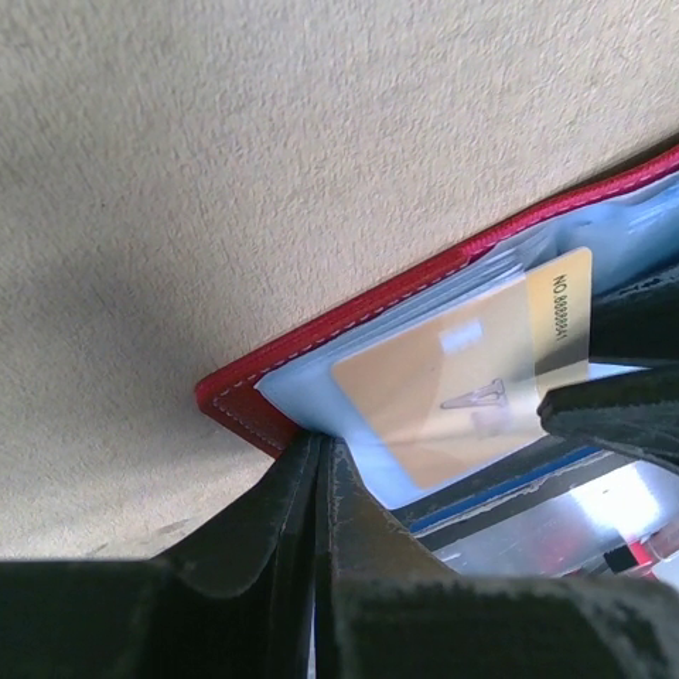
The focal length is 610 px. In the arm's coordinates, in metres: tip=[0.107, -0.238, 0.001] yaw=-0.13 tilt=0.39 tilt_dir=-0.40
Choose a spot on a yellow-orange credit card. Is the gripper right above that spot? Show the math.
Yellow-orange credit card: pixel (451, 389)
Where the gripper would land: (313, 429)
Offset right in the picture ~ 0.032 m
Offset up in the picture ~ 0.013 m
Picture right, in the arm's axes = (cos(yaw), sin(yaw)) = (cos(-0.13), sin(-0.13)) = (0.992, -0.130)
Picture up, in the arm's axes = (-sin(yaw), cos(yaw)) = (0.130, 0.992)
Move = offset right * picture right + offset up * picture up = 0.032 * (0.992, -0.130) + 0.013 * (0.130, 0.992) = (0.033, 0.009) m
Goal = tip + move = (0.107, -0.238) + (0.033, 0.009) = (0.140, -0.229) m
Distance to move = sqrt(0.033**2 + 0.009**2) = 0.034 m
Lined up (within 0.02 m)? 0.034 >= 0.02, so no
